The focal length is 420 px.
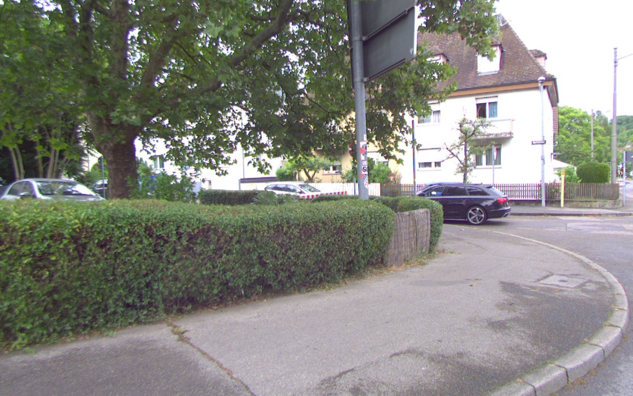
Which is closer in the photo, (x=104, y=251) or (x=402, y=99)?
(x=104, y=251)

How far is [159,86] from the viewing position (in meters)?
8.16

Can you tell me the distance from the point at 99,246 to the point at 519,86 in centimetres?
2607

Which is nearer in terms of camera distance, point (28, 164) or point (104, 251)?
point (104, 251)

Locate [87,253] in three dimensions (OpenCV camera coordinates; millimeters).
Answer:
(-1893, 437, 3577)

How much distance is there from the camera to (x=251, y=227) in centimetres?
457

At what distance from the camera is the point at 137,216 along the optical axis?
3.76 metres

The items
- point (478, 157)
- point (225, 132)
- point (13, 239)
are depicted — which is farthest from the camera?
point (478, 157)

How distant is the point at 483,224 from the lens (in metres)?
14.8

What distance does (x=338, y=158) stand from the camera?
1139 cm

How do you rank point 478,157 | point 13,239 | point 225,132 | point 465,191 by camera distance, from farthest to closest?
point 478,157
point 465,191
point 225,132
point 13,239

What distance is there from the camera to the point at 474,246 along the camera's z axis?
9.05m

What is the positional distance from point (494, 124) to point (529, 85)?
9.71ft

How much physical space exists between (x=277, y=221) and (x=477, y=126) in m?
20.6

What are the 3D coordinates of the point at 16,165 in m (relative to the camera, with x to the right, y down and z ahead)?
(-14.04, -1.45, 20.24)

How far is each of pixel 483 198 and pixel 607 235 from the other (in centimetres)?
411

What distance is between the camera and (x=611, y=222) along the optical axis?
1476cm

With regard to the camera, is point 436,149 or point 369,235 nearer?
point 369,235

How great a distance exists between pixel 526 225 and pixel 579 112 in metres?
66.4

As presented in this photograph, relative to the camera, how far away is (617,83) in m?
27.6

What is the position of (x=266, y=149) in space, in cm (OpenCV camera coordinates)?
(-151, -141, 1289)

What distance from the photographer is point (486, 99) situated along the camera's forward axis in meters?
25.8

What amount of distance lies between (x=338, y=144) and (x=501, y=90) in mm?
18603
